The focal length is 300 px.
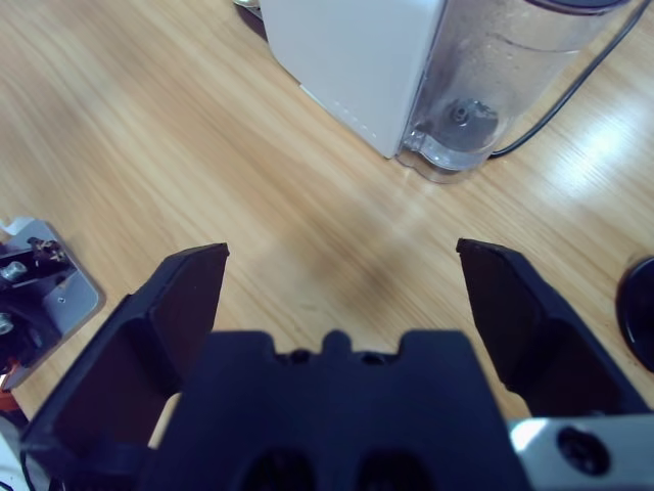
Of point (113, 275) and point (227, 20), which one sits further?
point (227, 20)

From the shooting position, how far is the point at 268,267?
0.268m

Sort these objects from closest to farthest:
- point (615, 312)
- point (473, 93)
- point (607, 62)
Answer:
point (473, 93)
point (615, 312)
point (607, 62)

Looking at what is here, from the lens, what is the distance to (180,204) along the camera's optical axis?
0.283 meters

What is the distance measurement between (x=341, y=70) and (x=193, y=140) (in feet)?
0.523

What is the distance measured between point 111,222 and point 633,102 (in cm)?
54.0

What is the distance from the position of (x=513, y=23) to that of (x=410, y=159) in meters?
0.141

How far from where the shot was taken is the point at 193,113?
1.007ft

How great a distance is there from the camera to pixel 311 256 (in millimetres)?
271

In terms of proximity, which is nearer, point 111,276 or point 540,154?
point 111,276

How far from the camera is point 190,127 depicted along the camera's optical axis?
0.303m

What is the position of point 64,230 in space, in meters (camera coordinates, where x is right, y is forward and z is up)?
(-0.250, 0.277, 0.027)

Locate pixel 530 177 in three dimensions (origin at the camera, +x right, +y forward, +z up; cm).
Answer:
(18.7, 28.9, 7.9)

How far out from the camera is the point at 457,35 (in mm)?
164

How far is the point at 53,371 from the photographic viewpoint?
24.6cm

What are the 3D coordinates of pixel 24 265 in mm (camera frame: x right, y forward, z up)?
(-251, 237, -4)

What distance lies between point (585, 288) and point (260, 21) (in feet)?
1.400

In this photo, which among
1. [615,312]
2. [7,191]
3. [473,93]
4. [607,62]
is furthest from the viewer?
[607,62]

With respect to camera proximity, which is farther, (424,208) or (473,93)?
(424,208)

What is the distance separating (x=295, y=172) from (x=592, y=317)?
0.293m

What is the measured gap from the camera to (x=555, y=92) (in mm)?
312

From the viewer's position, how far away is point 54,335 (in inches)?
9.60

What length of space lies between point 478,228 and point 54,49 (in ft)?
1.649
